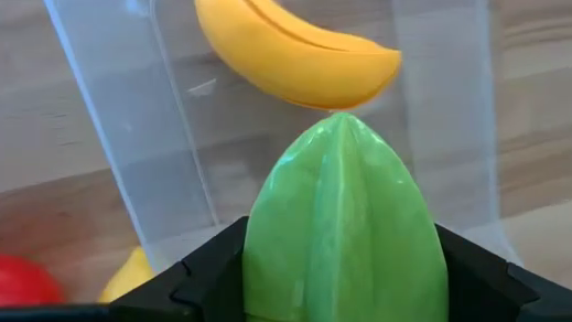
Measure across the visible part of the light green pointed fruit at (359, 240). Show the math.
True size ≈ 4.5 cm
Edge pixels: (246, 240), (438, 240)
Size in pixels = 438 - 246 = 192 px
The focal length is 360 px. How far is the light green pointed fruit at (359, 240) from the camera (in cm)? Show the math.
Depth = focal length × true size / size in pixels = 360 × 4.5 / 192 = 8.4 cm
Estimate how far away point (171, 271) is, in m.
0.069
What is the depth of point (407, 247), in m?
0.081
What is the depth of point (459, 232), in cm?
22.8
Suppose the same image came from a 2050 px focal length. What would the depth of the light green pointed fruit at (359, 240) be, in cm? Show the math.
Depth = focal length × true size / size in pixels = 2050 × 4.5 / 192 = 48.0 cm
